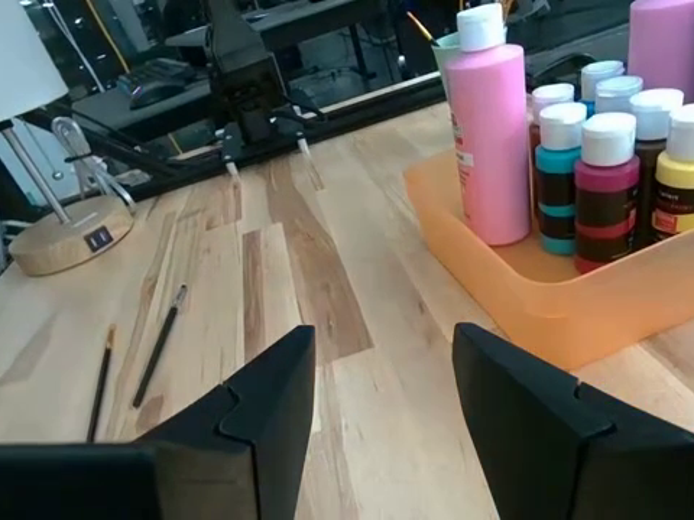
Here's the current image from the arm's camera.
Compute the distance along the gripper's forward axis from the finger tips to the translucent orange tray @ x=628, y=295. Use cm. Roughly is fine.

11 centimetres

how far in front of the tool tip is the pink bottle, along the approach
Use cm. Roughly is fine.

22 centimetres

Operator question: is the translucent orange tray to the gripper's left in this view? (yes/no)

no

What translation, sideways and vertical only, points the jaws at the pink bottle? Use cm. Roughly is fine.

8 centimetres to the right, 3 centimetres up

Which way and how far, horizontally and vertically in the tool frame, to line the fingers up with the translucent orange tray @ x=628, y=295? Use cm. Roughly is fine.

13 centimetres to the right, 4 centimetres down

